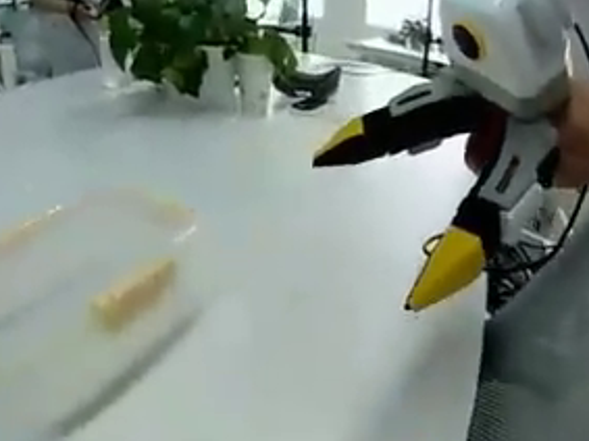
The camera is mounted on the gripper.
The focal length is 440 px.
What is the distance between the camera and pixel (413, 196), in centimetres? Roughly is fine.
57 cm

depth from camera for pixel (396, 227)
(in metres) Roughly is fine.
0.49 m

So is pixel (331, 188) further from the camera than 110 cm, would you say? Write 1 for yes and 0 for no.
0

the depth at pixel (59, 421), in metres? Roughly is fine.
0.20 m

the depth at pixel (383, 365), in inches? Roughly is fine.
12 in

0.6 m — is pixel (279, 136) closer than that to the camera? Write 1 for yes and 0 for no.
0

